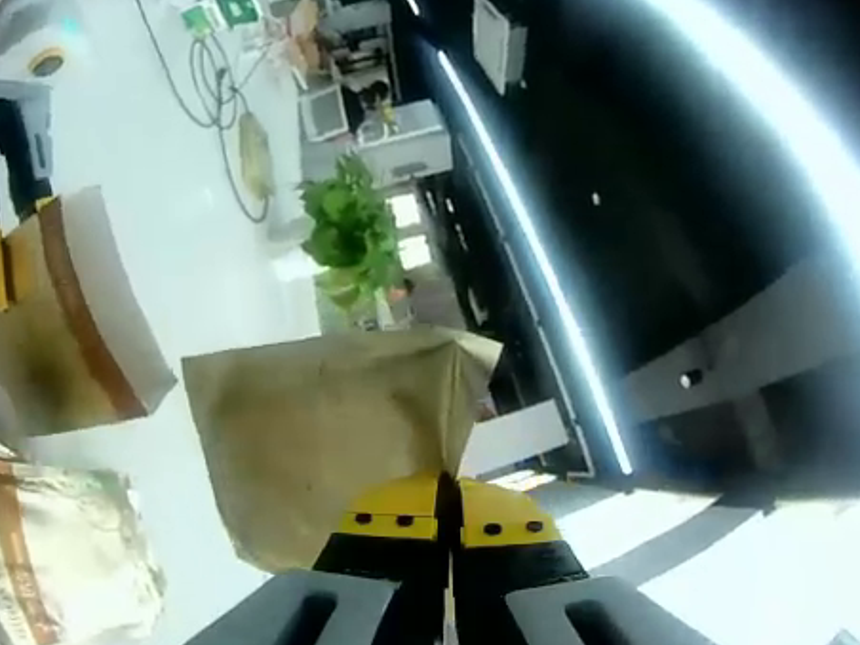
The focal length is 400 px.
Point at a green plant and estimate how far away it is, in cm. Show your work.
Position in the image: (354, 242)
Endpoints: (322, 182), (378, 290)
Size in pixels = sqrt((378 - 322)**2 + (290 - 182)**2) = 122 px
True size ~ 26.9 cm
Depth = focal length * true size / size in pixels = 400 * 26.9 / 122 = 88.2 cm
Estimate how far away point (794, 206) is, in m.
1.51
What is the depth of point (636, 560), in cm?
203.5
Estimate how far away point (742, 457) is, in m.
2.24
